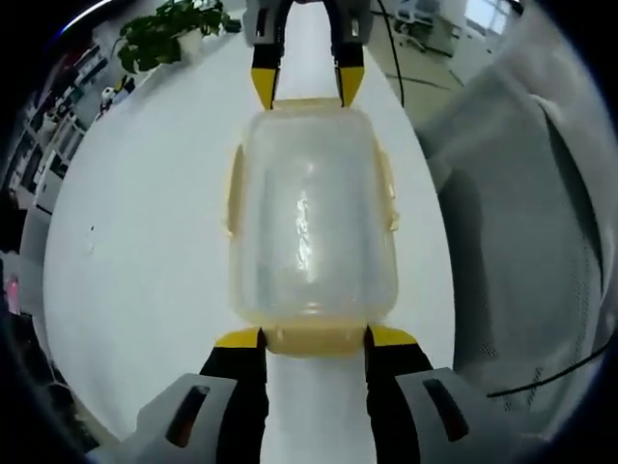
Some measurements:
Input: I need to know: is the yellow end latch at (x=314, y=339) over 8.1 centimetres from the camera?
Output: yes
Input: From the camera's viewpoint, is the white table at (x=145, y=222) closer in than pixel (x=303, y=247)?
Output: no
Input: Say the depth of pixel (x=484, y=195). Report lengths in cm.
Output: 18.6 centimetres
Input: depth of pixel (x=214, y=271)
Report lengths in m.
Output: 0.198 metres
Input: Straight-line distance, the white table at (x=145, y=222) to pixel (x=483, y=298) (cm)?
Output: 45.5 centimetres
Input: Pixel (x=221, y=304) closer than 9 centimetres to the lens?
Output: no
